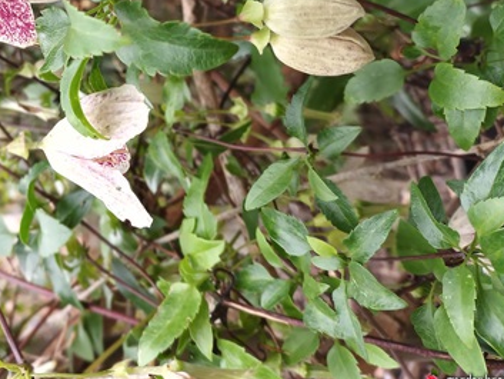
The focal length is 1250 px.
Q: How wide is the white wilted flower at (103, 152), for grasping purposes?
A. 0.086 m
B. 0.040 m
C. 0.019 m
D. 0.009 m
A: B. 0.040 m
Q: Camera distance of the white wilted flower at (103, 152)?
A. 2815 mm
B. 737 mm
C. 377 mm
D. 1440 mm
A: C. 377 mm
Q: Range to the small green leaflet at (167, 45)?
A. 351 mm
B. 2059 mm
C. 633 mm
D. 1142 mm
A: A. 351 mm
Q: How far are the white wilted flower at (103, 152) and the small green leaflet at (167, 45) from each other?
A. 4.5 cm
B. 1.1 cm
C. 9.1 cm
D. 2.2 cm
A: A. 4.5 cm
